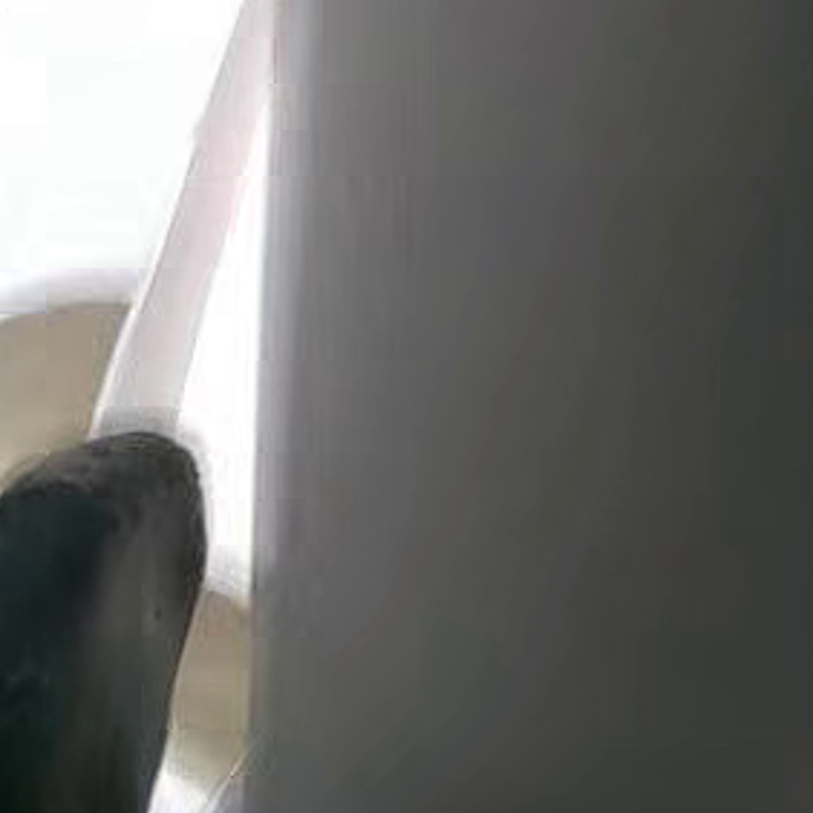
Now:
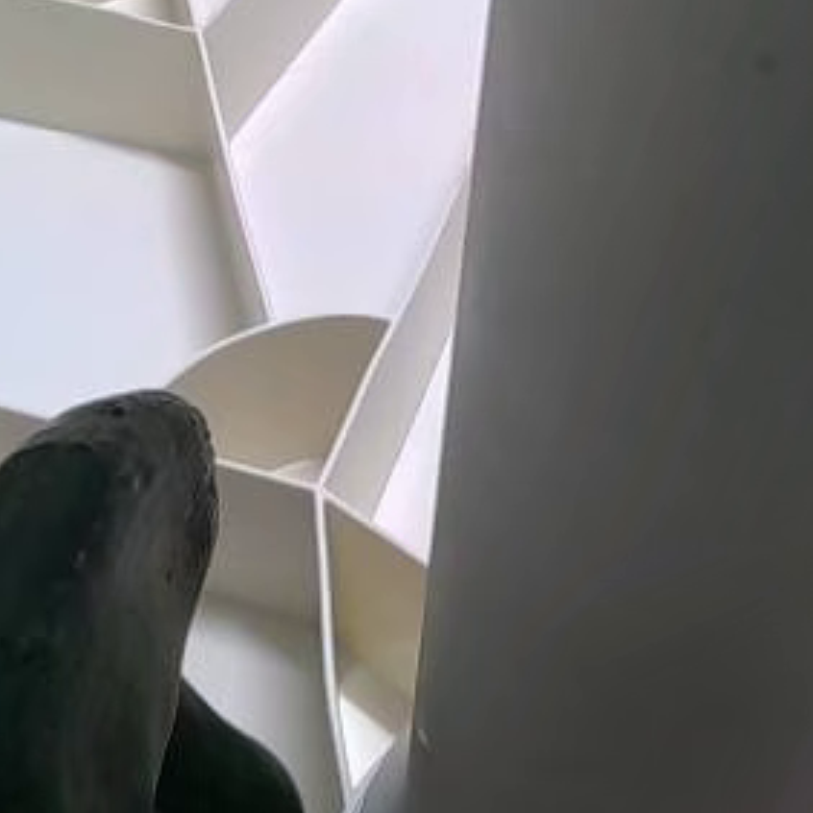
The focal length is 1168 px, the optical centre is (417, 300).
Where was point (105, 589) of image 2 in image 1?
on the gripper
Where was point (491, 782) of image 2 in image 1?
on the gripper
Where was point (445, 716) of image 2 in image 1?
on the gripper
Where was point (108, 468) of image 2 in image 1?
on the gripper
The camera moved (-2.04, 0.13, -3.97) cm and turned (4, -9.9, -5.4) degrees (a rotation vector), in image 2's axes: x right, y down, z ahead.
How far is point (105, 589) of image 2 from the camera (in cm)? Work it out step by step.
In image 1: it moves with the camera, so can't triangulate
Estimated depth ~ 6.9 cm
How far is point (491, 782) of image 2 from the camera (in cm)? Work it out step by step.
In image 1: it moves with the camera, so can't triangulate
Estimated depth ~ 7.7 cm
